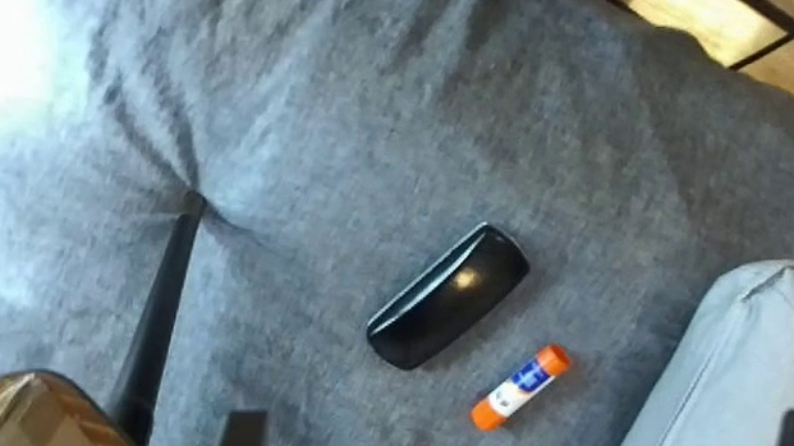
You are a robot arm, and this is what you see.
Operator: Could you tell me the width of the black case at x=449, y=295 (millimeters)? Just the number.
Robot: 64
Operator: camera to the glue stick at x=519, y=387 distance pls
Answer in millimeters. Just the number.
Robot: 850
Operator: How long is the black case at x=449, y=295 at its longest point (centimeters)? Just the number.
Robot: 15.5
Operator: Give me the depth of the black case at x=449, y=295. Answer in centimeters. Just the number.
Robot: 81.7
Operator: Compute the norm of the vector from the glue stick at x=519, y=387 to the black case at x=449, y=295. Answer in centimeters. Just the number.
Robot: 11.1
